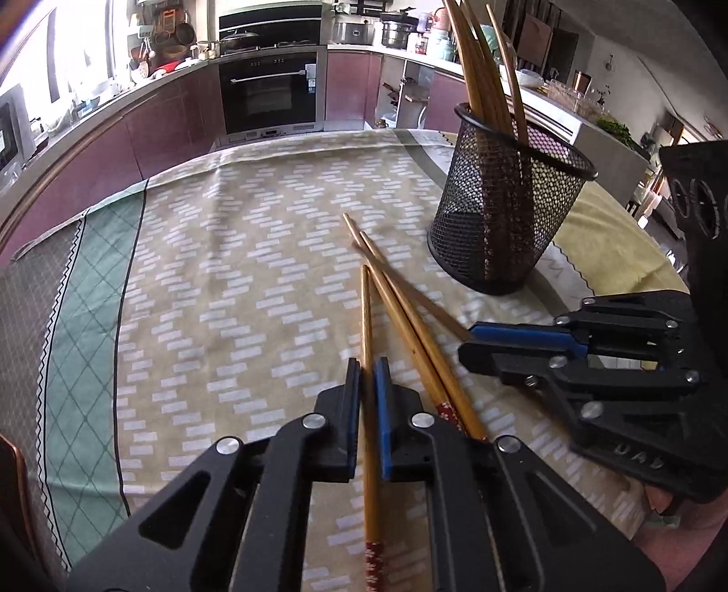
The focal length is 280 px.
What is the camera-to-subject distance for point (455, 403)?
120mm

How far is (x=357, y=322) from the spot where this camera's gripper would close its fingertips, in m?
0.028

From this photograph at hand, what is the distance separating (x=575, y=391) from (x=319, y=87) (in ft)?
7.906

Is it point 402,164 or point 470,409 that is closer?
point 470,409

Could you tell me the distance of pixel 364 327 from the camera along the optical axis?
0.144 meters

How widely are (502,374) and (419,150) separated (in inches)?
10.29

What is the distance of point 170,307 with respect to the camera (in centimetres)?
14.1

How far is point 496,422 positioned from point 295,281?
0.136 metres

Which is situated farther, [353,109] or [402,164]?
[353,109]

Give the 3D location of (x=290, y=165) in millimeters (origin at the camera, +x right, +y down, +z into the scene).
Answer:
(-70, -121, 237)

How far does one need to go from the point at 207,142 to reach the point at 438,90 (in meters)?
1.657

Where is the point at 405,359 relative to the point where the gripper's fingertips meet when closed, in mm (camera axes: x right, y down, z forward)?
(20, -2, 8)

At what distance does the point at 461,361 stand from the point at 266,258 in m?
0.131

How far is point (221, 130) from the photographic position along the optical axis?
176.4 centimetres

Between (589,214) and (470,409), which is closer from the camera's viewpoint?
(470,409)

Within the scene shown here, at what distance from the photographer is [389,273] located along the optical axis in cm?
16.9

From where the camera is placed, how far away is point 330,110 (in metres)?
1.956

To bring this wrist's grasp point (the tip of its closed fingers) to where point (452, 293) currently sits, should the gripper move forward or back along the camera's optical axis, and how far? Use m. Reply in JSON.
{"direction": "forward", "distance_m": 0.037}

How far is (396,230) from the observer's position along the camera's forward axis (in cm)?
19.8

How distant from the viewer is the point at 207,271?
0.160 m

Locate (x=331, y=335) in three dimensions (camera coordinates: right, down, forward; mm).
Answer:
(-18, 21, 143)

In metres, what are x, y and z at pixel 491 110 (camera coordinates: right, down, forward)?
(0.079, -0.116, 0.135)

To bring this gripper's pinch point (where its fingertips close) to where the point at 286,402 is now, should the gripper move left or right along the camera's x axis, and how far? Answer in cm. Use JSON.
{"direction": "left", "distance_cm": 3.7}

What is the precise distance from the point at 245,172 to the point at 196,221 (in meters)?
0.070

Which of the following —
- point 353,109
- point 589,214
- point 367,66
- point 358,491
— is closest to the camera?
point 358,491

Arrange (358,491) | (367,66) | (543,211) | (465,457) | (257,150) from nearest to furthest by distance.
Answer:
(465,457), (358,491), (543,211), (257,150), (367,66)

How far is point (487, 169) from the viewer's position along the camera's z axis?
4.78 inches
